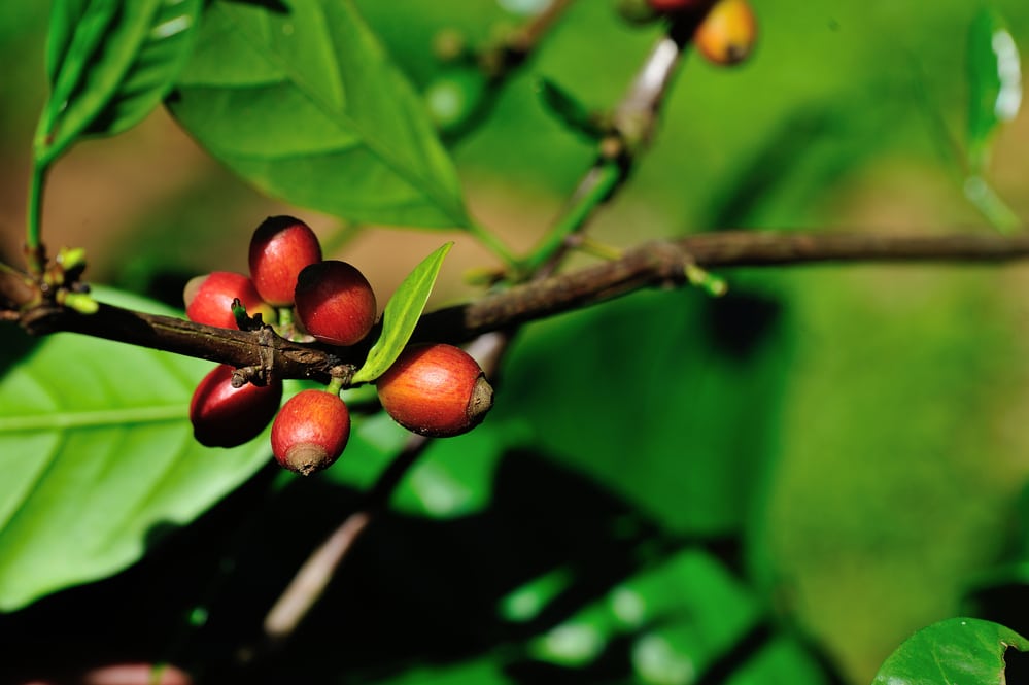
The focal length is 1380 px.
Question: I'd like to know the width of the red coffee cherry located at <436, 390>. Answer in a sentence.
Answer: For the red coffee cherry located at <436, 390>, the width is 1.2 centimeters.

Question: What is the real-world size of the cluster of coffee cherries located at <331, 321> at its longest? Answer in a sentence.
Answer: At full length, the cluster of coffee cherries located at <331, 321> measures close to 4.1 centimeters.

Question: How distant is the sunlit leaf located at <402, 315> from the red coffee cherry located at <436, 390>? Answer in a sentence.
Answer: The vector from the red coffee cherry located at <436, 390> to the sunlit leaf located at <402, 315> has a length of 1.0 centimeters.

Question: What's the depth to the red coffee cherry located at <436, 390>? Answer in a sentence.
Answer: Along the camera's viewing axis, the red coffee cherry located at <436, 390> is 17.5 centimeters out.

